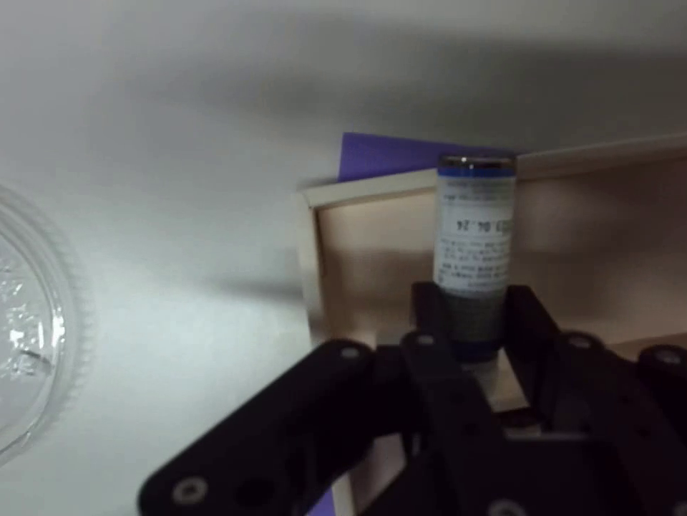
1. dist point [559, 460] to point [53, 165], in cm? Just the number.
20.8
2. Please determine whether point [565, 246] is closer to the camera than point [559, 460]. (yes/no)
no
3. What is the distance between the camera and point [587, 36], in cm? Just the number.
21.3
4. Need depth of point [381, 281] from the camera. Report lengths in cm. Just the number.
21.3
